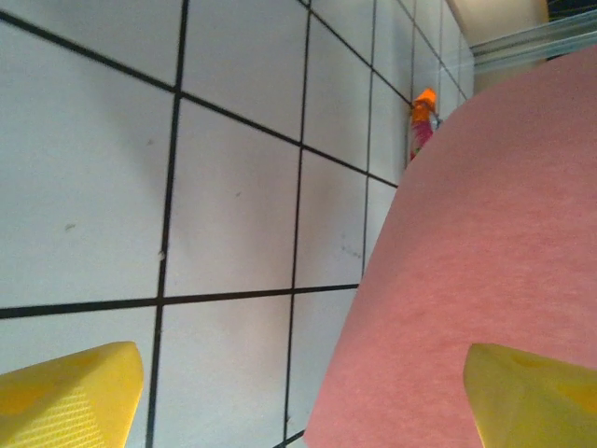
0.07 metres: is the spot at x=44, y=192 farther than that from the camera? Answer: yes
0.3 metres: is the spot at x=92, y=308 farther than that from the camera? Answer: no
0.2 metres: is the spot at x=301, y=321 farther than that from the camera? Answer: yes
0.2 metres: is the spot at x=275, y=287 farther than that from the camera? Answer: yes
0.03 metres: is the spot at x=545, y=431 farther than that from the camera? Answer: yes
